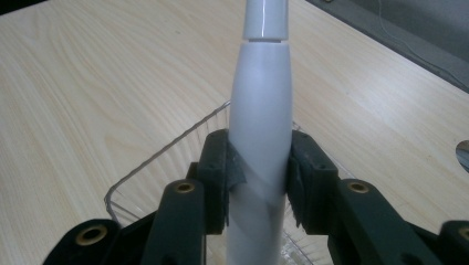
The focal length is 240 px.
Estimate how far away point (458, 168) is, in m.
0.233
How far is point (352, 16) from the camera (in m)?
1.403
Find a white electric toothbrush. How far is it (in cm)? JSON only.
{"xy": [259, 134], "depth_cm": 8.5}
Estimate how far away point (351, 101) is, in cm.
27.3
